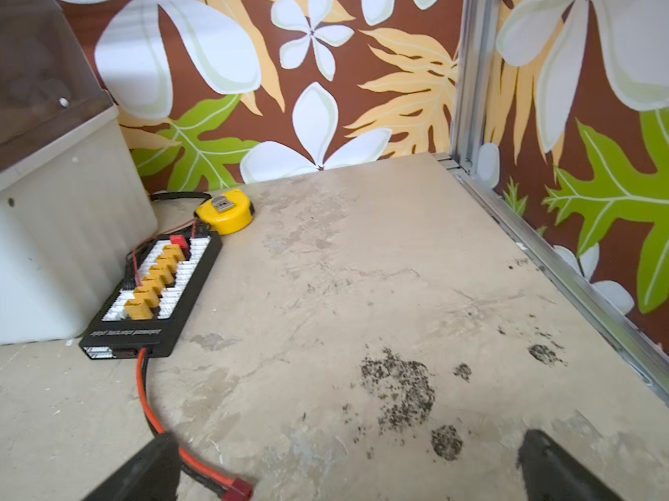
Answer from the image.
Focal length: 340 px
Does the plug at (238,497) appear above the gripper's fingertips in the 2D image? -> no
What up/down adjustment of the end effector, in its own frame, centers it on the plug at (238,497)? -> down by 106 mm
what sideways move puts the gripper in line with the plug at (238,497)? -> left by 58 mm
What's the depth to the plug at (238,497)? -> 186 mm
